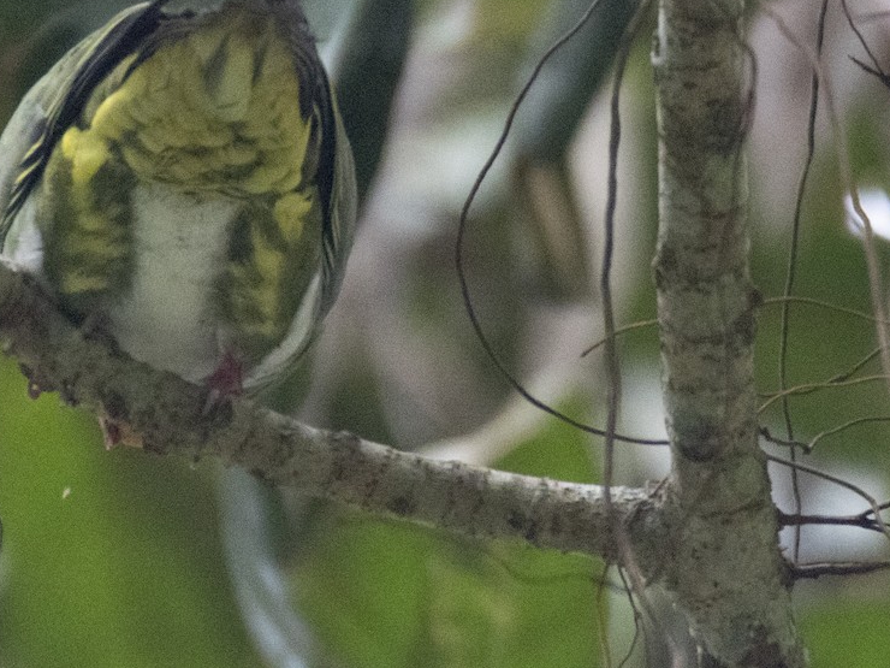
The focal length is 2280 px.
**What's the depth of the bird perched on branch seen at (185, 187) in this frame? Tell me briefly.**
About 26.9 inches from the camera.

